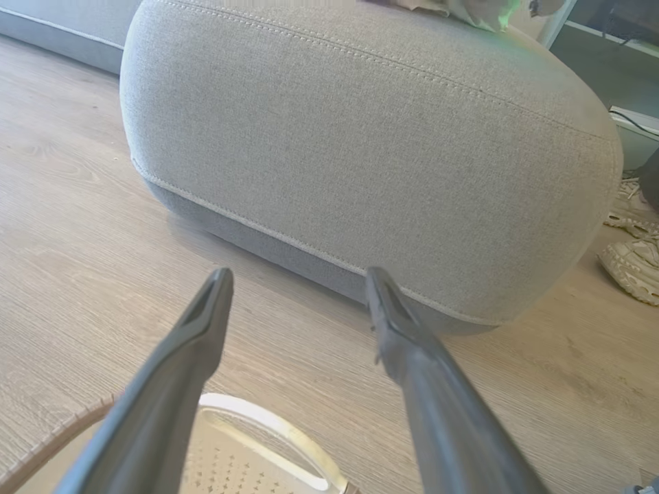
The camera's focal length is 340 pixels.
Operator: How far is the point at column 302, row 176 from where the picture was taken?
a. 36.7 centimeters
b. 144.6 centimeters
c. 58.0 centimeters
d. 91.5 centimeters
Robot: a
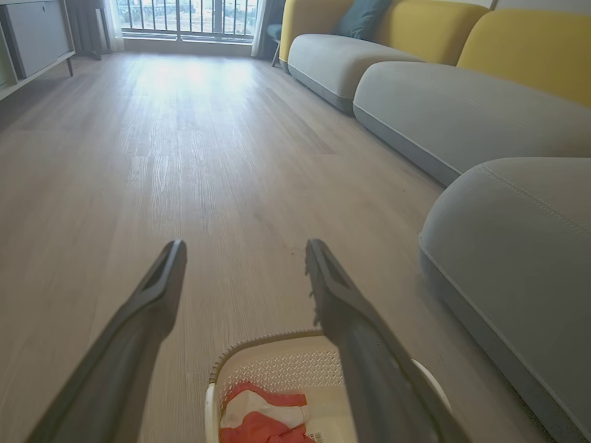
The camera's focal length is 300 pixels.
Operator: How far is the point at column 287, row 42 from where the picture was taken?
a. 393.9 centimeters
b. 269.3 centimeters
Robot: b
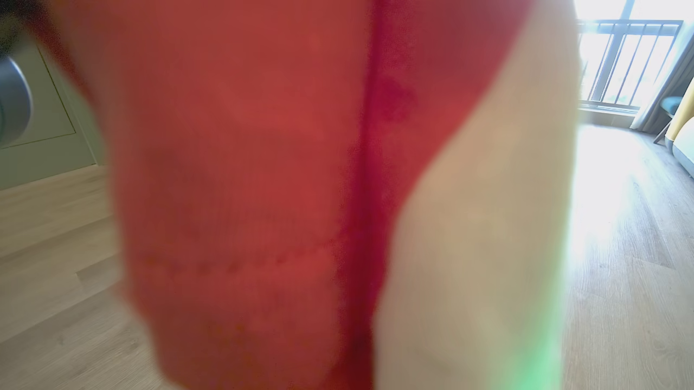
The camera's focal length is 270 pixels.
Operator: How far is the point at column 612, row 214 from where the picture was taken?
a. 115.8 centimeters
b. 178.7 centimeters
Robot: a
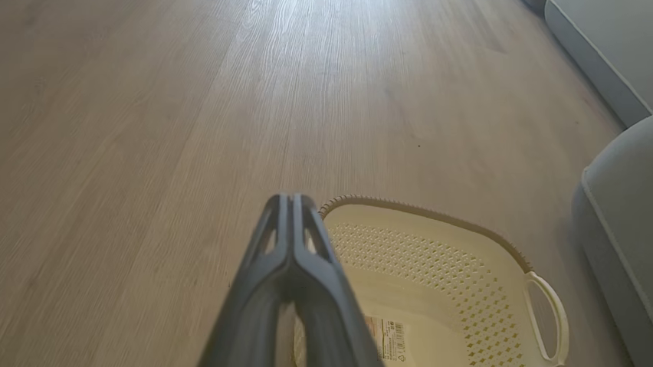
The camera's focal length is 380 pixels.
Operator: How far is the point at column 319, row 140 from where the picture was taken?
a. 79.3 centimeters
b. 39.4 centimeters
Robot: a
